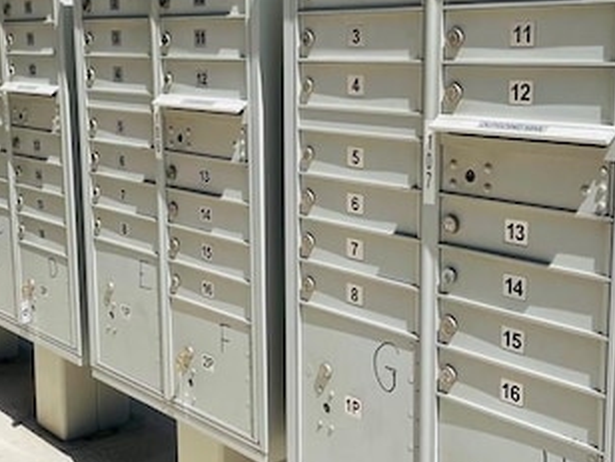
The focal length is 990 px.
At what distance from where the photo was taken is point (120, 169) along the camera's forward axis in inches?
150

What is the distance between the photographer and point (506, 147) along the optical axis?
2407 millimetres

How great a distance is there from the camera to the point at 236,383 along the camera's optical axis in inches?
134

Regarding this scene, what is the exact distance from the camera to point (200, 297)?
3499 mm

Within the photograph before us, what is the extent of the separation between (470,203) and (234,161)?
994 mm

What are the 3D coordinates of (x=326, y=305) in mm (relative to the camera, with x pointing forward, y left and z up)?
(2996, -56, -222)

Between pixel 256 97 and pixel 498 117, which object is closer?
pixel 498 117

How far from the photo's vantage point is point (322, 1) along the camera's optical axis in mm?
2827

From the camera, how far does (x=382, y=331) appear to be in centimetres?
282

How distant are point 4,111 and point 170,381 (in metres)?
1.64

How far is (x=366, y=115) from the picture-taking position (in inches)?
108

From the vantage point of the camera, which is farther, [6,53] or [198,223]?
[6,53]

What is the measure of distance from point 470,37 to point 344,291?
2.84 feet

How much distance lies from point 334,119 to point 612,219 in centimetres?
91

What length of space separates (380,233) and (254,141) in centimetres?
61

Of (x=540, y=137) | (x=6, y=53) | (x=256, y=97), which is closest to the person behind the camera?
(x=540, y=137)

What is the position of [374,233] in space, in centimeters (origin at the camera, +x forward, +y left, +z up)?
(278, -19, -1)

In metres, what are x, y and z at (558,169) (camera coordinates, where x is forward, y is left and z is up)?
(2.32, -0.58, 0.14)

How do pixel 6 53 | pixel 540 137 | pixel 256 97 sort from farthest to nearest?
pixel 6 53 > pixel 256 97 > pixel 540 137

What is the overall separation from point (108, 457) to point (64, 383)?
0.41m

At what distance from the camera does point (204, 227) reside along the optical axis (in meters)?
3.43

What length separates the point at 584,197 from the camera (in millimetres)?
2276
